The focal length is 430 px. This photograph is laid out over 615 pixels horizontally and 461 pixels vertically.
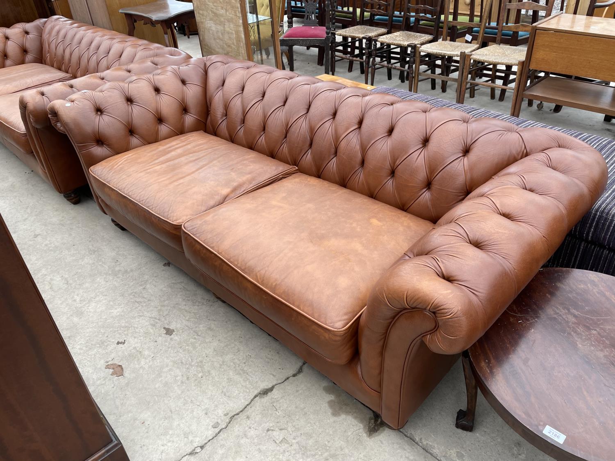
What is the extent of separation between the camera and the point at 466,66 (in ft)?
11.1

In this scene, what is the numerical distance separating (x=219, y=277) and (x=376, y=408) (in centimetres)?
69

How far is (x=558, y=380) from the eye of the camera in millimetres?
990

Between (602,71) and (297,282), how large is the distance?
2.60m

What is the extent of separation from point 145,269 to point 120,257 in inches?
7.6

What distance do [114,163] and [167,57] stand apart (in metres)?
0.97

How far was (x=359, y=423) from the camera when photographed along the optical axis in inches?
54.5

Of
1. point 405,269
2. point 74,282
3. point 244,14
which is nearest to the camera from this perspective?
point 405,269

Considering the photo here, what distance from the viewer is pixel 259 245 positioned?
1.47m

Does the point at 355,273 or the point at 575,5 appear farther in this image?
the point at 575,5

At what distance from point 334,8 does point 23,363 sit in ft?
12.9

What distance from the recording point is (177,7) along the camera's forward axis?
12.1ft

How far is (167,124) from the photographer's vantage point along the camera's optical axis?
2.34 m

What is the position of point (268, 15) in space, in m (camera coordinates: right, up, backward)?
(-0.29, 1.62, -3.22)

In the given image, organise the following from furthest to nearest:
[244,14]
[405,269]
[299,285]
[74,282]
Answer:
[244,14]
[74,282]
[299,285]
[405,269]

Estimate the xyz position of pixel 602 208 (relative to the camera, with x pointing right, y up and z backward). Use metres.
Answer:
(1.07, 0.08, -1.54)

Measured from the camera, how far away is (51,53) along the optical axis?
12.3 feet

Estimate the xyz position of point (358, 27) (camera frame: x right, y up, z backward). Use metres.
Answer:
(0.52, 2.08, -4.37)

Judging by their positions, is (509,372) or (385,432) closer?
(509,372)

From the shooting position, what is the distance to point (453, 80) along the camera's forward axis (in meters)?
3.62

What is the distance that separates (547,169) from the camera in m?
1.25

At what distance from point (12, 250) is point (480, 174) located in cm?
137
